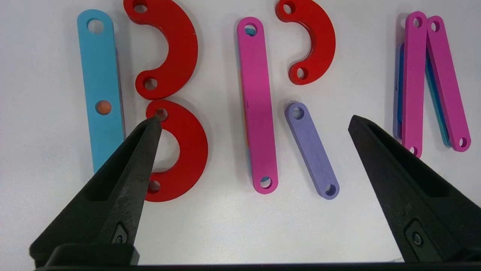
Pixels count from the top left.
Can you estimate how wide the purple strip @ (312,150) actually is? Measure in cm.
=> 2.0 centimeters
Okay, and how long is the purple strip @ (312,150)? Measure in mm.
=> 88 millimeters
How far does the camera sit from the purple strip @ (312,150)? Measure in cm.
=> 19.7 centimeters
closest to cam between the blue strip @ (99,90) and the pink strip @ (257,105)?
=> The blue strip
